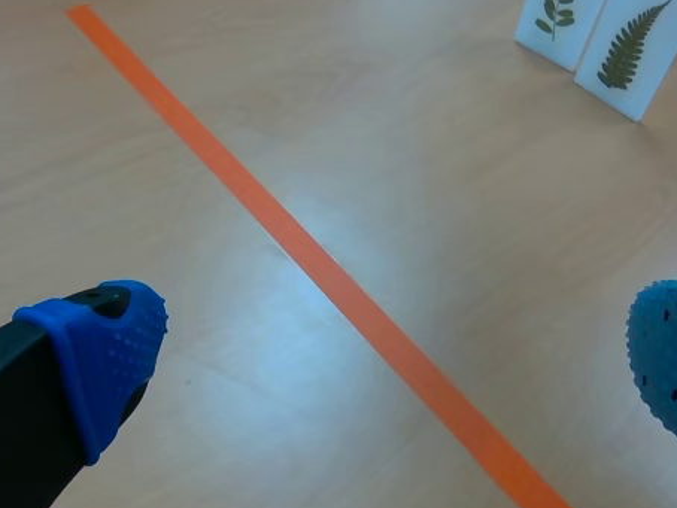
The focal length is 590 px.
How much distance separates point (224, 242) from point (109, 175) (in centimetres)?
9.5

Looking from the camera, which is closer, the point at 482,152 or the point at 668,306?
the point at 668,306

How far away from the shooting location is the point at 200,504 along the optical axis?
0.265 m

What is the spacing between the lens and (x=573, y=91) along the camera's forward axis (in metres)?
0.480

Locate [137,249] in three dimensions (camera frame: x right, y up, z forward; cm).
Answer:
(-11.9, 0.2, 35.0)

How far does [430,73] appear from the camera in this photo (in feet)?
1.569

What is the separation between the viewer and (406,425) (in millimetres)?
294

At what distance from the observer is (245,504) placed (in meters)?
0.266

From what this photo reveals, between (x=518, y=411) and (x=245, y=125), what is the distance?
0.872ft

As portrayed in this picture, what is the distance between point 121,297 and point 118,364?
0.035ft

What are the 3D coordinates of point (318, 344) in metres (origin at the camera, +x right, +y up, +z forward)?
(-0.011, -0.050, 0.320)

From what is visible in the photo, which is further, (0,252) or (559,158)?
(559,158)

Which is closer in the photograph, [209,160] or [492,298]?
[492,298]

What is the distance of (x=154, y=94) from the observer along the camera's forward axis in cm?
43.6

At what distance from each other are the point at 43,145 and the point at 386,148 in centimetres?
23.2

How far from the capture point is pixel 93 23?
0.484m

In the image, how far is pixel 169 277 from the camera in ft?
1.113

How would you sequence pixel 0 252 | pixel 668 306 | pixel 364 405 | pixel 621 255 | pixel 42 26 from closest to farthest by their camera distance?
1. pixel 668 306
2. pixel 364 405
3. pixel 0 252
4. pixel 621 255
5. pixel 42 26

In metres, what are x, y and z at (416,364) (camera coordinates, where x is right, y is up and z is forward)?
(0.043, -0.060, 0.316)

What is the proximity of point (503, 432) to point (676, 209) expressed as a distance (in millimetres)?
225

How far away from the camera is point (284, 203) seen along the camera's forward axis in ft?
1.249

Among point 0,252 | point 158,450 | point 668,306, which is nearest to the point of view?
point 668,306

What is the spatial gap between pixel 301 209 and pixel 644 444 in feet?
0.781
